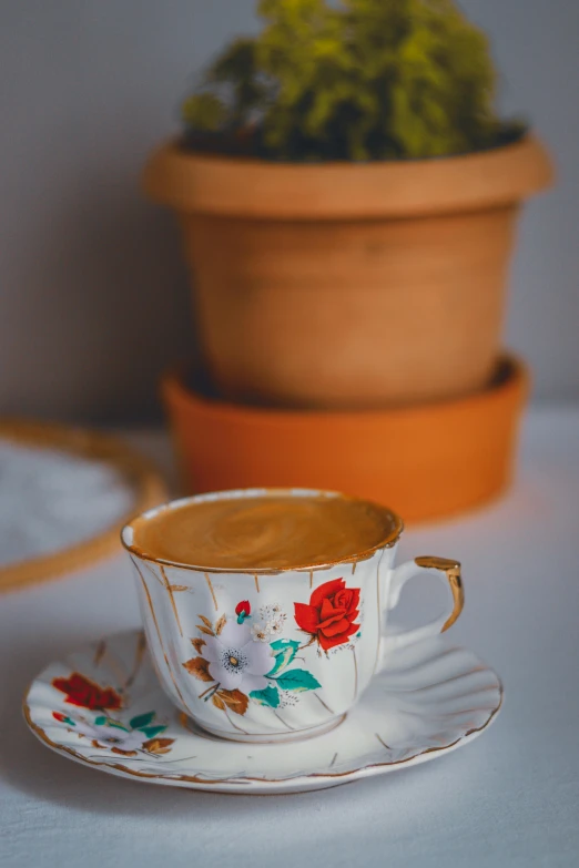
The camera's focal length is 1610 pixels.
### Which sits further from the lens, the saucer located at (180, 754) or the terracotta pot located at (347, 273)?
the terracotta pot

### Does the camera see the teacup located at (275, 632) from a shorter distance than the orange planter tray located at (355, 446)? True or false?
true

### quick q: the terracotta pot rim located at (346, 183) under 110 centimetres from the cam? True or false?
true

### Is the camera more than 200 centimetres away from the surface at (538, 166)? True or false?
false

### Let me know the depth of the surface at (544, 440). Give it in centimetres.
around 82.2 centimetres

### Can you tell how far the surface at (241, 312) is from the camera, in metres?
around 0.694 metres

